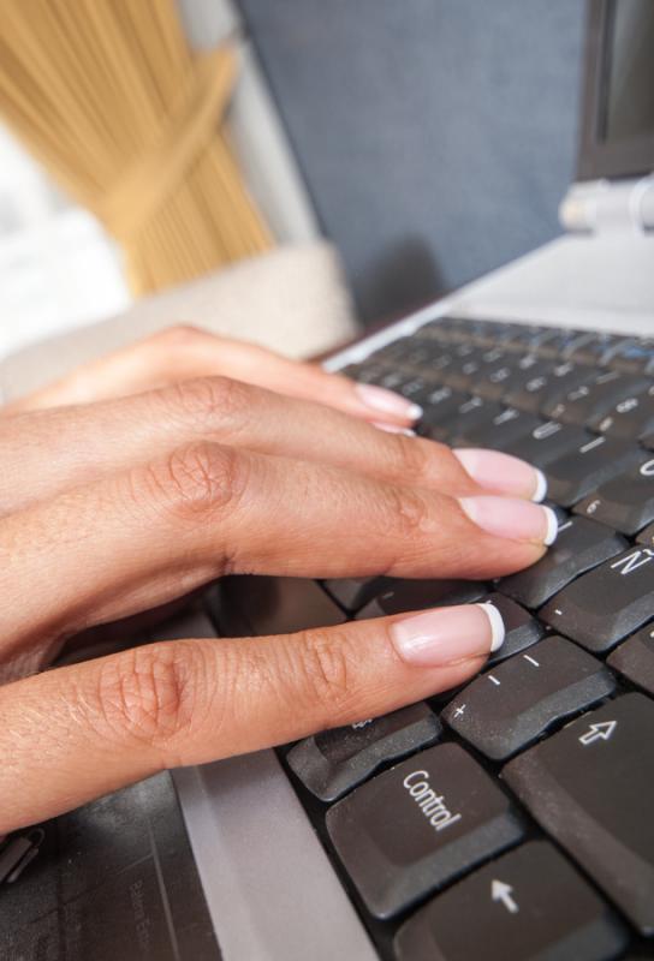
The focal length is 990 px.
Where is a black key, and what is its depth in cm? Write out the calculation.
Location: (421, 828)
Edges: (344, 864), (498, 787)
Size in the image = √((498 - 344)² + (864 - 787)²) = 172 px
Real size ≈ 1.6 cm
Depth = focal length · real size / size in the image = 990 · 1.6 / 172 = 9.2 cm
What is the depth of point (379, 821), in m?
0.094
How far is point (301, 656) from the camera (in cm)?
11.2
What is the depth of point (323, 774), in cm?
10.2
